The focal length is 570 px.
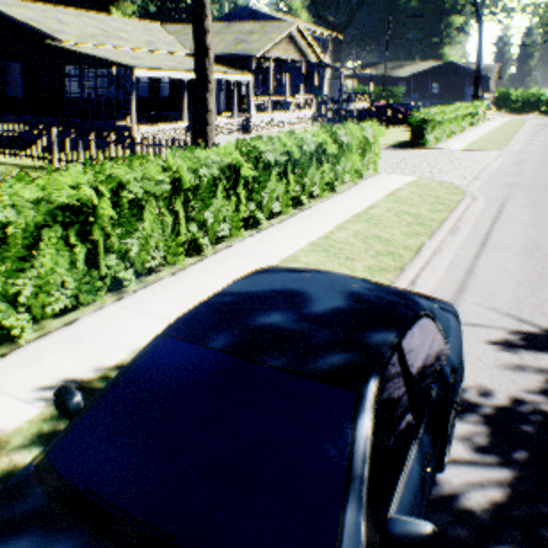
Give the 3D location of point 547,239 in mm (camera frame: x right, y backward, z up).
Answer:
(5761, -12457, 806)

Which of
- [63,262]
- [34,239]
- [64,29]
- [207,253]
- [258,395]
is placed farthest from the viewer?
[64,29]

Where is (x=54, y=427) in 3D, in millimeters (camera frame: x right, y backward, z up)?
(-1921, -5001, -1312)

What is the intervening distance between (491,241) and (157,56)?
22316 millimetres

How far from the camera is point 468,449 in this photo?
17.4ft

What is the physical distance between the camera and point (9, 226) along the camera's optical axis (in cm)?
615

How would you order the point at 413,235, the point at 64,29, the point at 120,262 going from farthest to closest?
the point at 64,29 → the point at 413,235 → the point at 120,262

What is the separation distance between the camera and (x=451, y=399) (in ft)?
14.2

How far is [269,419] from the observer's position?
9.84 feet

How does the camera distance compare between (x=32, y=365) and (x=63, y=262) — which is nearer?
(x=32, y=365)

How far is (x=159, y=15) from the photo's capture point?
202 ft

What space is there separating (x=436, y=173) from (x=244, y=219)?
36.8ft

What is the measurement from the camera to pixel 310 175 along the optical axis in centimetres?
1394

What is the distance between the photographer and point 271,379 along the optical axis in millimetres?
3176

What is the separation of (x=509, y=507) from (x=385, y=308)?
195 centimetres

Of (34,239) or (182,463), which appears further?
(34,239)

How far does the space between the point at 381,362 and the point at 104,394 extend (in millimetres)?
1593

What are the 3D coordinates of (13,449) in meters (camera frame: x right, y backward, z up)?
(-2.14, -4.70, -1.41)

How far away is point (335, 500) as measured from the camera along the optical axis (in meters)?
2.70

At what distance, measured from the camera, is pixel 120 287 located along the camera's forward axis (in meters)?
8.04

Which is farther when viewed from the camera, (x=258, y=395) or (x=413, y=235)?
(x=413, y=235)

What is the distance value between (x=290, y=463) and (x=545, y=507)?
9.30ft

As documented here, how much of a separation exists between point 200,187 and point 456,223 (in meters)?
6.79
